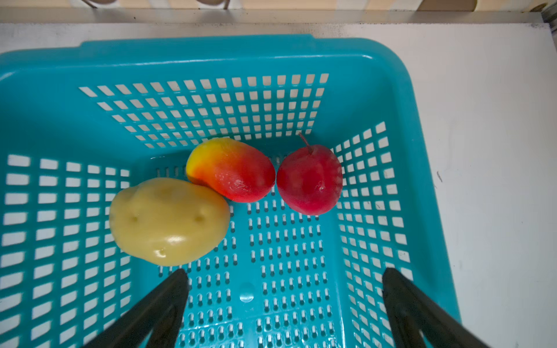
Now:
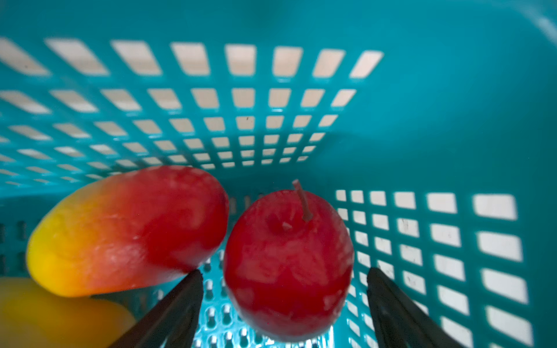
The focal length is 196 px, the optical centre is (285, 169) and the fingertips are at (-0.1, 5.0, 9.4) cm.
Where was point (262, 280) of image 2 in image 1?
[296, 181]
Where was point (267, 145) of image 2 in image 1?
[288, 120]
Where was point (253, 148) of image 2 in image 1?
[282, 122]
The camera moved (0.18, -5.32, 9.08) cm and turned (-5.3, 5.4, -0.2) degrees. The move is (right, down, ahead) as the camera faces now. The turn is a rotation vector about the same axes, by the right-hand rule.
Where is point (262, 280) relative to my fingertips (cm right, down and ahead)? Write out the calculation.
Same point in image 1: (296, 181)
Lens distortion: small
With the camera's turn undone = (296, 181) rotated by (5.3, -5.4, 0.2) degrees = (277, 163)
Parallax in y = 163 - 280 = -117 px
Pixels from centre = 163 - 169 = -6 px
Depth = (focal length * move down - pixels from centre * move ahead) / parallax = (196 * (-5.32) - (-6) * 9.08) / (-117) = (-1042.72 - (-54.48)) / (-117) = -988.24 / (-117) = 8.4 cm
Right of the camera ~ -1.0 cm
Down from the camera ~ 4.5 cm
From the fingertips = (right, down, depth) - fingertips = (-1.0, 4.5, 8.4) - (-0.1, 5.0, 9.4) = (-0.9, -0.5, -1.0) cm
If I closed now, would that point be between the fingertips? yes
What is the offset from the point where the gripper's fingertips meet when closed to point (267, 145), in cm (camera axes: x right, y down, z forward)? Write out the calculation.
Same point in image 1: (288, 120)
Lens distortion: small, but non-square pixels can throw off triangulation
Estimated depth ~ 9.3 cm
Right of the camera = (x - centre x) * depth / focal length = (267 - 285) * 9.3 / 196 = -0.9 cm
Down from the camera = (y - centre y) * depth / focal length = (145 - 169) * 9.3 / 196 = -1.1 cm
From the fingertips = (right, down, depth) - fingertips = (-0.9, -1.1, 9.3) - (-0.1, 5.0, 9.4) = (-0.8, -6.1, -0.1) cm
If I closed now, would that point be between the fingertips? no
